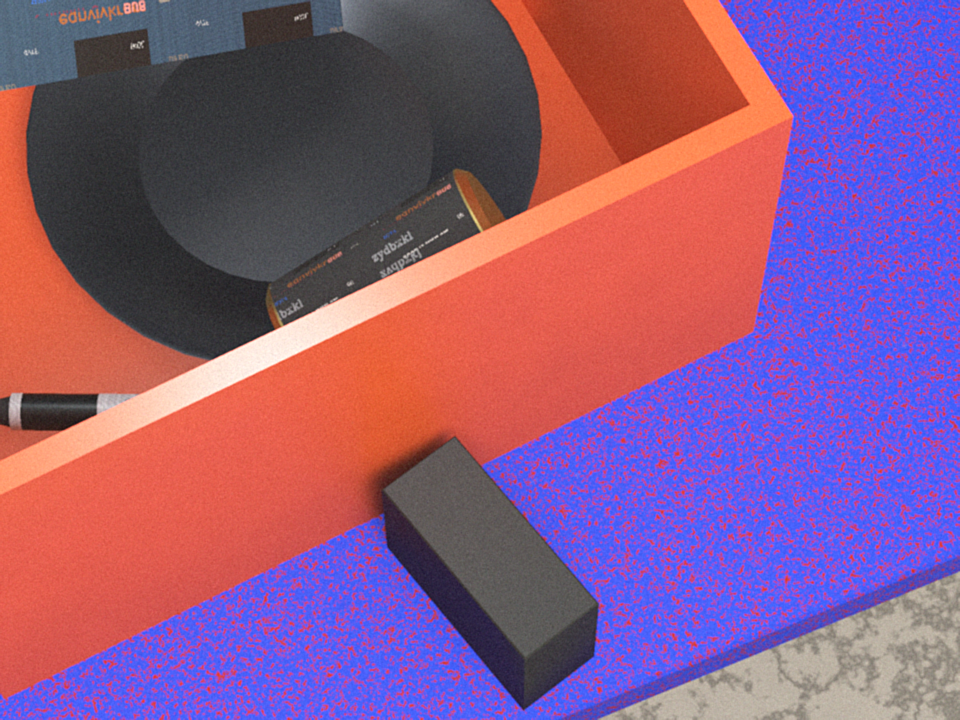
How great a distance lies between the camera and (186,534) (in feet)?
4.412

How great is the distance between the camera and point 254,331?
1.463m

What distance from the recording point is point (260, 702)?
1406 mm

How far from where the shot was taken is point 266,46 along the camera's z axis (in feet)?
5.049

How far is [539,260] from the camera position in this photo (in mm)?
1278

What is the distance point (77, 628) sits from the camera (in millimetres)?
1377

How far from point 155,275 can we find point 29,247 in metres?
0.068

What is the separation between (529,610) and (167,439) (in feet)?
0.640

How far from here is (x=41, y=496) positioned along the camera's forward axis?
123.4 centimetres

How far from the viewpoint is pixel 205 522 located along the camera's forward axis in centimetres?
134.4

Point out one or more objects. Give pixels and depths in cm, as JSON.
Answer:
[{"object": "plate", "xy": [271, 158], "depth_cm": 151.3}]

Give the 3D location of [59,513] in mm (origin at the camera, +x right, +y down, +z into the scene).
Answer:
(-174, 64, 1257)

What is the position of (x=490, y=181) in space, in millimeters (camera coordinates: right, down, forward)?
(5, -88, 1496)

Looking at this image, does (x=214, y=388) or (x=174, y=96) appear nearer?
(x=214, y=388)

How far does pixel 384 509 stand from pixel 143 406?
0.629ft

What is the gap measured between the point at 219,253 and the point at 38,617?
0.766 feet

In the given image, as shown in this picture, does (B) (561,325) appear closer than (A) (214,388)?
No

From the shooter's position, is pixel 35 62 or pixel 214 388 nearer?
pixel 214 388
